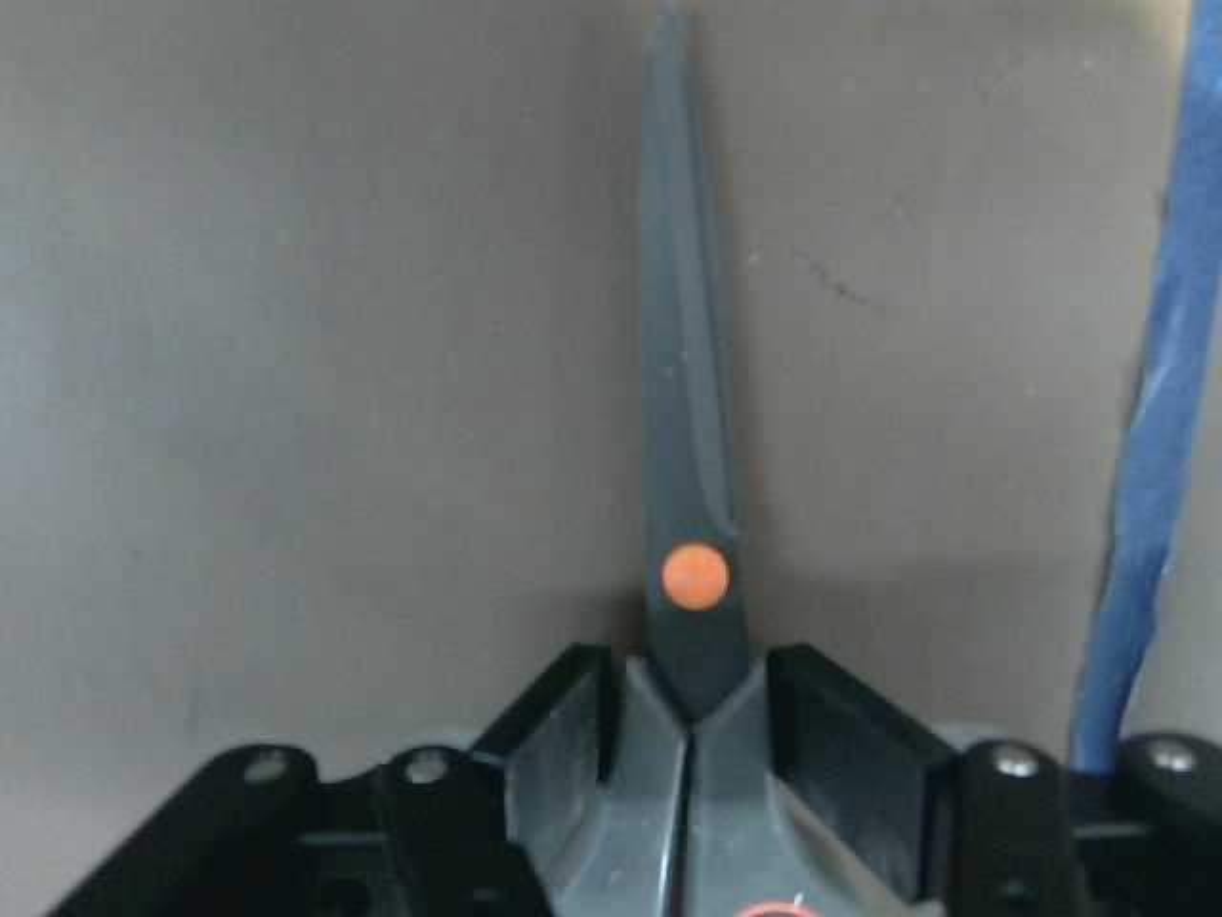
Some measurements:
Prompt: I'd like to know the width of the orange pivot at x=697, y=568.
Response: roughly 0.4 inches

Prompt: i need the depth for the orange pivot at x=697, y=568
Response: roughly 5.4 inches

